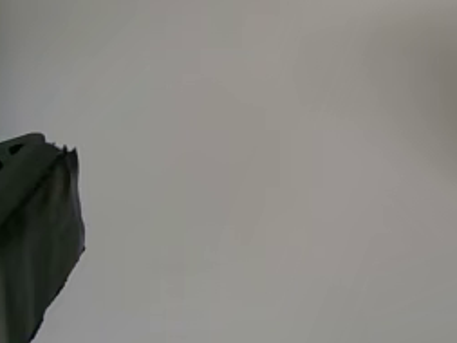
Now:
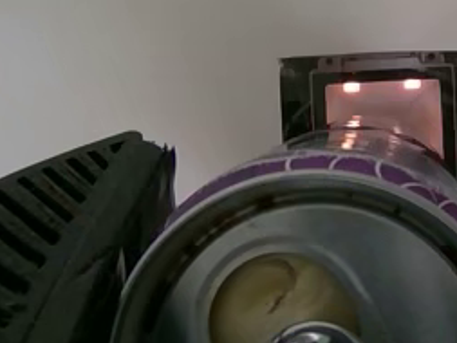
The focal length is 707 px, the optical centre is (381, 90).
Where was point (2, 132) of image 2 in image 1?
[351, 189]
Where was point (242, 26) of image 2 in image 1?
out of view
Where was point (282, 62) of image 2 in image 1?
out of view
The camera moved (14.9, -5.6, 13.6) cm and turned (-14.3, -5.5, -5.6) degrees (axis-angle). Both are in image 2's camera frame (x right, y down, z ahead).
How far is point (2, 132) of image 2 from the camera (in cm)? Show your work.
Same point in image 1: (351, 189)
Lens distortion: small
Without the rotation = (351, 189) rotated by (14.3, 5.5, 5.6) degrees = (418, 12)
Disparity in x = 418 - 2 = 416 px
Pixels from centre = 418 - 381 = 37 px
Depth = (focal length × move right - pixels from centre × move ahead) / disparity = (707 × 14.9 - 37 × 13.6) / 416 = (10534.3 - 503.2) / 416 = 10031.1 / 416 = 24.1 cm
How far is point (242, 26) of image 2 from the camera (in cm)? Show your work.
Same point in image 1: out of view, so can't triangulate
Depth ≈ 23.9 cm
